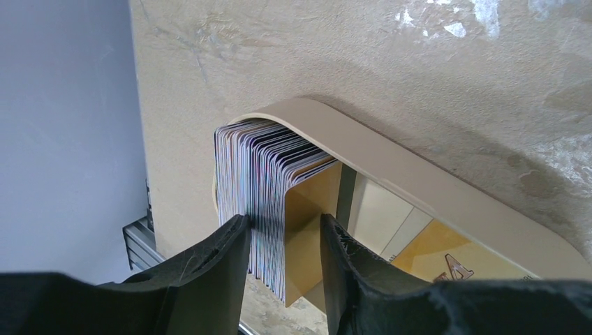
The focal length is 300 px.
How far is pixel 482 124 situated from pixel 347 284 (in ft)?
0.332

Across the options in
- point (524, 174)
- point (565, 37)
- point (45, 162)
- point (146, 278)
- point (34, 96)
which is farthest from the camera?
point (45, 162)

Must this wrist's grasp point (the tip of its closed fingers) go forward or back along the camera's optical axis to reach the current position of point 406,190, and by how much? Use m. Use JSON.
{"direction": "back", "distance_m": 0.033}

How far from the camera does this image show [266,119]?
15.2 centimetres

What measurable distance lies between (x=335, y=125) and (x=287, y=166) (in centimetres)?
3.4

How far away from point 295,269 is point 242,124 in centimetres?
7.7

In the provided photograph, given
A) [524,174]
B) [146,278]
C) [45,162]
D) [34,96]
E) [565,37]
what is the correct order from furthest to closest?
[45,162], [34,96], [524,174], [565,37], [146,278]

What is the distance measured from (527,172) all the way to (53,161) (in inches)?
14.23

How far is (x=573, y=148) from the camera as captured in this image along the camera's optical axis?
115 mm

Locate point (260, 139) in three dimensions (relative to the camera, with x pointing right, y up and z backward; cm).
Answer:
(-1.8, 1.4, -13.5)

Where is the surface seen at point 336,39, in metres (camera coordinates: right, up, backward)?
(0.018, 0.065, -0.148)

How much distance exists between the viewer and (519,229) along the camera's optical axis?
11.8 centimetres

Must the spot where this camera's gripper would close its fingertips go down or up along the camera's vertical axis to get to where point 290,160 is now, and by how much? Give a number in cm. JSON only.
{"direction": "up", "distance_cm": 2.9}

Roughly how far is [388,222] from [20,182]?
1.026ft

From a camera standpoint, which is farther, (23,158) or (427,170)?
(23,158)

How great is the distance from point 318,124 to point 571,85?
0.096 m

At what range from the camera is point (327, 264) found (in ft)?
0.360

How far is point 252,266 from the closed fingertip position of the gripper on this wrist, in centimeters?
3.5

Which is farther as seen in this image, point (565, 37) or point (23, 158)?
point (23, 158)

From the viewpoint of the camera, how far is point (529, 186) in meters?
0.128

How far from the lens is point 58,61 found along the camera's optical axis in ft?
0.797

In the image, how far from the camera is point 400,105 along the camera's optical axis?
0.473 ft

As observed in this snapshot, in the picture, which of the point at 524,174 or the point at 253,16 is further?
the point at 253,16

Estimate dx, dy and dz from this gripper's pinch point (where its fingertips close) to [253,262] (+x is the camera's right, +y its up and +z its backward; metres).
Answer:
(-0.017, -0.024, -0.011)

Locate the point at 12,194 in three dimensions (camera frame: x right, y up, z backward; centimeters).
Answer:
(-25.4, -2.1, -26.2)

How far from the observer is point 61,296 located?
0.108ft

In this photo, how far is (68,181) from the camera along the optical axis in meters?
0.301
